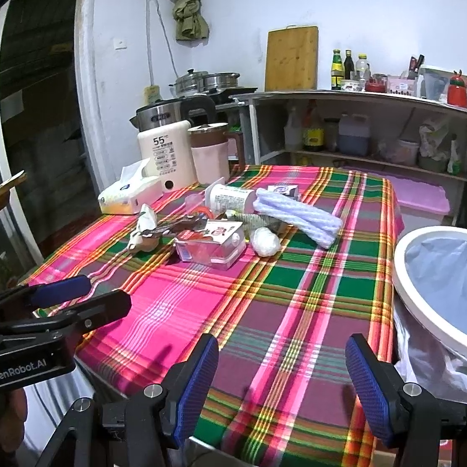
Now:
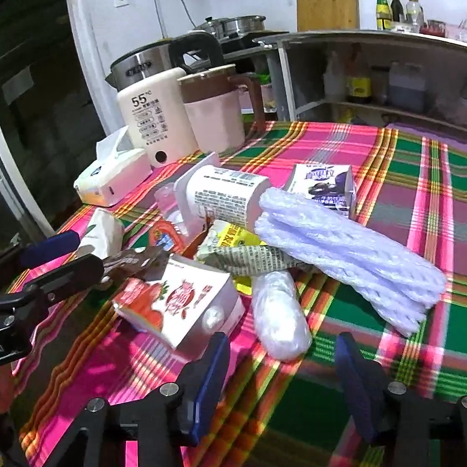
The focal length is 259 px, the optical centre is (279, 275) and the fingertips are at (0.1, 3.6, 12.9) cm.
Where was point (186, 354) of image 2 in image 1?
[221, 255]
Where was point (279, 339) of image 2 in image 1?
[266, 246]
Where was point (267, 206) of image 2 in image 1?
[259, 194]
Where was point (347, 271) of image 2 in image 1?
[295, 219]
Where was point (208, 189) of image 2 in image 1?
[223, 194]
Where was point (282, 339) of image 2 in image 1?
[267, 246]
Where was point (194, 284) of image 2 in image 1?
[224, 227]
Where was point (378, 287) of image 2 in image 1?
[309, 225]
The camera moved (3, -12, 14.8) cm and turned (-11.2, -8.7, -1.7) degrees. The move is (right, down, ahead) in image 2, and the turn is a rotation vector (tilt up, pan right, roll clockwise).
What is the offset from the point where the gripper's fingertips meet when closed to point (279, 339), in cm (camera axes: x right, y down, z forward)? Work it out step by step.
In image 1: (266, 246)
Lens distortion: small
With the camera's turn undone = (266, 246) rotated by (11.2, 8.7, 1.7) degrees = (308, 193)
Shift in y = 193 - 339 = -146 px
Pixels from centre = 193 - 275 = -82 px
Depth = (focal length * move down - pixels from centre * move ahead) / shift = (259 * (-12) - (-82) * 14.8) / (-146) = (-3108 - (-1213.6)) / (-146) = -1894.4 / (-146) = 13.0 cm
Right of the camera = (x - centre x) * depth / focal length = (279 - 279) * 13.0 / 259 = 0.0 cm
Down from the camera = (y - centre y) * depth / focal length = (339 - 275) * 13.0 / 259 = 3.2 cm
From the fingertips = (right, down, depth) - fingertips = (0.0, 3.2, 13.0) - (0.1, 3.6, 12.9) = (-0.1, -0.4, 0.1) cm
Between the fingers? yes
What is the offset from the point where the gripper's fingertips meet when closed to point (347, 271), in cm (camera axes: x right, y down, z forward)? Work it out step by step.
In image 1: (295, 219)
Lens distortion: small
With the camera's turn undone = (295, 219) rotated by (11.2, 8.7, 1.7) degrees = (340, 162)
Shift in y = 162 - 271 = -109 px
Pixels from centre = 162 - 275 = -113 px
Depth = (focal length * move down - pixels from centre * move ahead) / shift = (259 * (-12) - (-113) * 14.8) / (-109) = (-3108 - (-1672.4)) / (-109) = -1435.6 / (-109) = 13.2 cm
Right of the camera = (x - centre x) * depth / focal length = (347 - 279) * 13.2 / 259 = 3.5 cm
Down from the camera = (y - centre y) * depth / focal length = (271 - 275) * 13.2 / 259 = -0.2 cm
From the fingertips = (right, down, depth) - fingertips = (3.5, -0.2, 13.2) - (0.1, 3.6, 12.9) = (3.4, -3.8, 0.3) cm
Between the fingers? no
